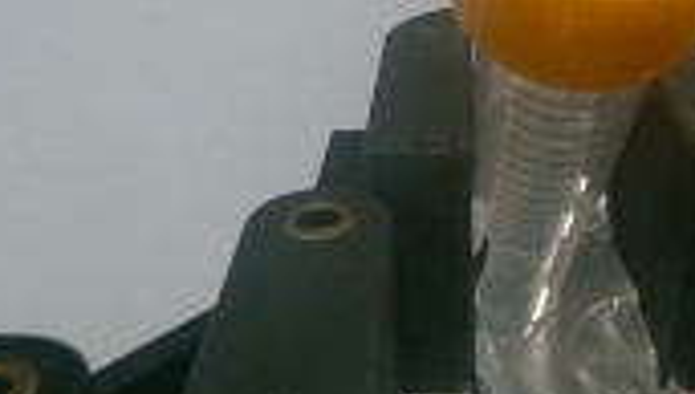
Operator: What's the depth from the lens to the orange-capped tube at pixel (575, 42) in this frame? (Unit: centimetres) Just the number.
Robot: 5.6
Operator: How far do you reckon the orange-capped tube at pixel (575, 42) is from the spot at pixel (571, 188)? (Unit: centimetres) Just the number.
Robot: 3.2
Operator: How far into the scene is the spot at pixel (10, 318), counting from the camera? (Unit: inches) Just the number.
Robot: 9.4
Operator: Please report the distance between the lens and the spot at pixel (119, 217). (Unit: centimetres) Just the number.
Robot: 25.0
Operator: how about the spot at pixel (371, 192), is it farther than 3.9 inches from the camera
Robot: nope
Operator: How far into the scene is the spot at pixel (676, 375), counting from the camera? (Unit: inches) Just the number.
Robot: 3.2
